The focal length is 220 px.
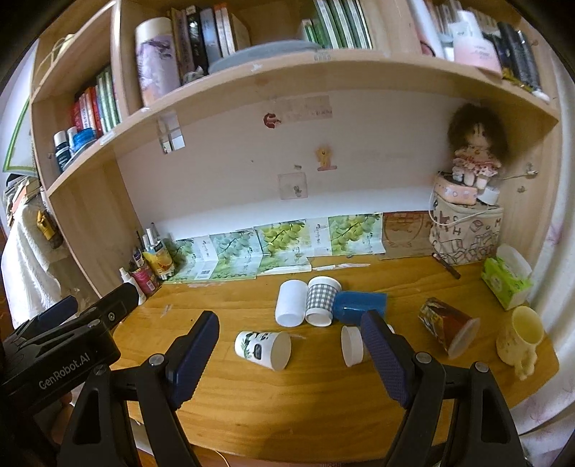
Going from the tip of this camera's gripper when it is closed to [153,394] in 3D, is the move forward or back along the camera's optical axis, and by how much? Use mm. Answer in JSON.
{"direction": "back", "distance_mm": 76}

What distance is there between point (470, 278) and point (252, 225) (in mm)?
613

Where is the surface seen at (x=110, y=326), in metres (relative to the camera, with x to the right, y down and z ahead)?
(-0.095, 0.038, 0.084)

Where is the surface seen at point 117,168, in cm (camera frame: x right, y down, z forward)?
(-56.7, -28.0, 51.8)

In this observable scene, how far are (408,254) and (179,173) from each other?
0.680 metres

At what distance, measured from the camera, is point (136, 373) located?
6.1cm

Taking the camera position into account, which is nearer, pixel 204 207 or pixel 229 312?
pixel 229 312

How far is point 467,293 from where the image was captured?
39.2cm

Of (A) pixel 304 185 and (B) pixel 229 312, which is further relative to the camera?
(A) pixel 304 185

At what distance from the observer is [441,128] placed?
0.407 meters

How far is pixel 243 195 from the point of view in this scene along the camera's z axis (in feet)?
1.883

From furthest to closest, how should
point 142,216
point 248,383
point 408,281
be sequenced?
point 142,216 > point 408,281 > point 248,383

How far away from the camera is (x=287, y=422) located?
0.274 metres

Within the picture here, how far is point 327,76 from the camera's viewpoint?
1.251ft

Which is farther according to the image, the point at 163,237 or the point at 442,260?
the point at 163,237

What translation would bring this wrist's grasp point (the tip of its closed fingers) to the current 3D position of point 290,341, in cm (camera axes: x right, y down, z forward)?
(-0.2, 12.2, 25.5)

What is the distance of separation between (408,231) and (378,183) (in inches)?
7.04

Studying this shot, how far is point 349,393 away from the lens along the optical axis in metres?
0.298

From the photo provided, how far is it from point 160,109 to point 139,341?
1.747ft

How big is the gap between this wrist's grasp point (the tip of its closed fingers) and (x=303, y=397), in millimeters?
266

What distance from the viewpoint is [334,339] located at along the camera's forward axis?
394 millimetres

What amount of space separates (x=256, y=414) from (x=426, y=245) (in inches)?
23.71

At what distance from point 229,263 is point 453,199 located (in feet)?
2.152

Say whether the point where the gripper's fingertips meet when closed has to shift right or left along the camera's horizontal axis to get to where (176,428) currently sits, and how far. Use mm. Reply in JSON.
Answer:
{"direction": "left", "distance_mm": 34}

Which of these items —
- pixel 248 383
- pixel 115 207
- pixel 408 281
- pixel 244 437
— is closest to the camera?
pixel 244 437

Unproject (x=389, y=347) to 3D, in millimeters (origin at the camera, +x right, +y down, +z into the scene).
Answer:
(41, 39, 80)

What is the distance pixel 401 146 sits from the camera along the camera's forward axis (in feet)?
1.501
